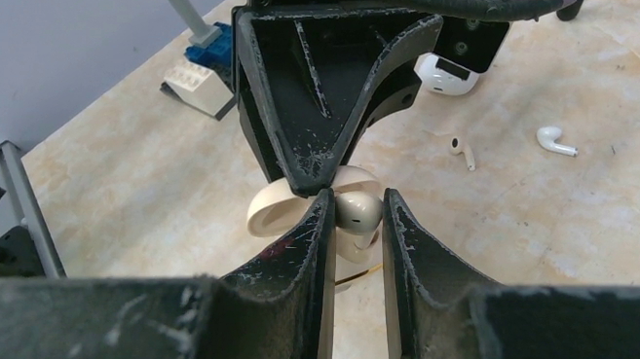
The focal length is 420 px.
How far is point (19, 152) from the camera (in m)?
0.588
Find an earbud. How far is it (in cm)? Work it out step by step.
Pixel: (458, 148)
Opposite edges: (451, 141), (474, 163)
Size in pixels = sqrt((474 - 451)**2 + (163 - 141)**2) = 32 px
True size ~ 2.5 cm
Distance from the camera = focal length * true size / size in pixels = 420 * 2.5 / 32 = 32.8 cm
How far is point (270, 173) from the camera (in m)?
0.178
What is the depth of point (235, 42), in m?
0.191
